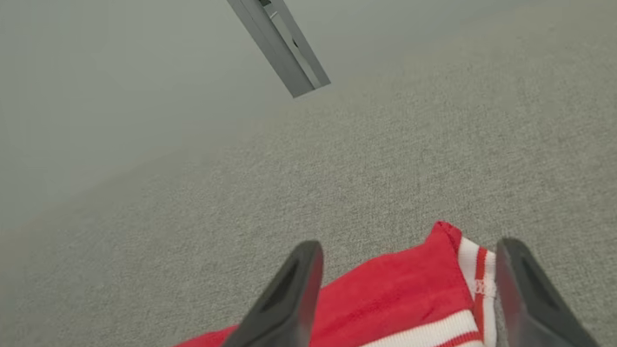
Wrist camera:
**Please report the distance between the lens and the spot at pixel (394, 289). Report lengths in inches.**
5.9 inches

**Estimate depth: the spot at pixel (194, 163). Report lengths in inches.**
16.3 inches

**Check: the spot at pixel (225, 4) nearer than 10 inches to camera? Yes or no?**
no

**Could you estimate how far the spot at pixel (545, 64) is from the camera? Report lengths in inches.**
9.5 inches

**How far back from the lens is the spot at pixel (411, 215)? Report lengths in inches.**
7.8 inches

